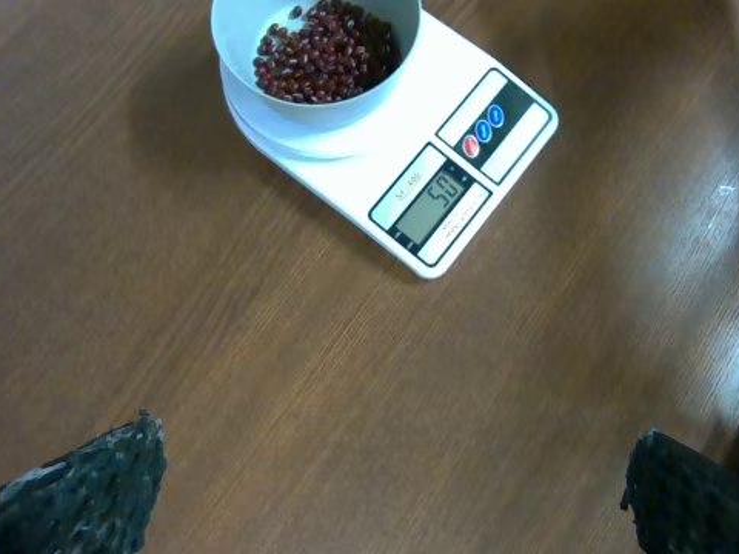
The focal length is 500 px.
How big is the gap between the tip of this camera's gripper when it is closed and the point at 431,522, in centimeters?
24.2

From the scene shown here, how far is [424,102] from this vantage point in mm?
337

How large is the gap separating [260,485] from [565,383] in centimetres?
20.4

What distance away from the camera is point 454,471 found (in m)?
0.310

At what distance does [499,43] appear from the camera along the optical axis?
374mm

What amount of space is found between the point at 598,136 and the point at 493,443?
0.231 meters

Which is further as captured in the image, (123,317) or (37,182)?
(37,182)

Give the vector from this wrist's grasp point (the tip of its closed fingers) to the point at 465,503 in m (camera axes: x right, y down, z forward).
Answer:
(0.054, 0.107, 0.211)

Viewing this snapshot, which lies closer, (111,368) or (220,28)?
(220,28)

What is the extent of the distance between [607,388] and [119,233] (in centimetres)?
34.5

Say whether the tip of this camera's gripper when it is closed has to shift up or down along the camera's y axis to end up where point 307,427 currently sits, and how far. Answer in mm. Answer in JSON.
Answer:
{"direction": "down", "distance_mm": 61}

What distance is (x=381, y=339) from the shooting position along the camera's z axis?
33.0 cm

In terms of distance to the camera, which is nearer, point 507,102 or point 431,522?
point 431,522

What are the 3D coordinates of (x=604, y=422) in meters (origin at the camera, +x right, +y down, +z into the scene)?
(0.152, 0.094, 0.311)

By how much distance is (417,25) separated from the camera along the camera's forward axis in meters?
0.287

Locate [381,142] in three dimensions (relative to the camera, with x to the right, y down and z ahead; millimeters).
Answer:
(8, -88, 328)

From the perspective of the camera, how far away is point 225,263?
347mm

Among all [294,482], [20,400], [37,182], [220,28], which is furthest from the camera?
[37,182]

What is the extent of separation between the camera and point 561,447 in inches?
12.19

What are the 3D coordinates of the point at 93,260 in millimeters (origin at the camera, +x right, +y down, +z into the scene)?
(-187, -11, 352)

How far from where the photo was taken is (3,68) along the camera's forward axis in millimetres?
389

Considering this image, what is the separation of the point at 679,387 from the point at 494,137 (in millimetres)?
207

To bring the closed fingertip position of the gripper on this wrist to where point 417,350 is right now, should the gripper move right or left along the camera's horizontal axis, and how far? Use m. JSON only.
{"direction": "right", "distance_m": 0.026}

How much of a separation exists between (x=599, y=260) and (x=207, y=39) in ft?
1.091

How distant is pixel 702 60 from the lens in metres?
0.363

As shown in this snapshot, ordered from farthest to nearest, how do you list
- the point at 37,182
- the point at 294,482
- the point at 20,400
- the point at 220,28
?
the point at 37,182 → the point at 20,400 → the point at 294,482 → the point at 220,28

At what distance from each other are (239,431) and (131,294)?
0.118m
